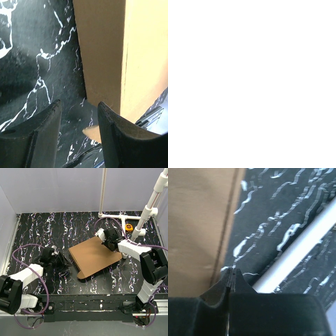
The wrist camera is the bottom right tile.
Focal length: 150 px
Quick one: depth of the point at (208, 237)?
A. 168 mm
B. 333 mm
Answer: A. 168 mm
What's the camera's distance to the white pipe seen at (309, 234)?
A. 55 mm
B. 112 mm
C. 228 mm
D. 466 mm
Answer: C. 228 mm
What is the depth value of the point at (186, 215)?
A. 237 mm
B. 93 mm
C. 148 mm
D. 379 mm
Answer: C. 148 mm
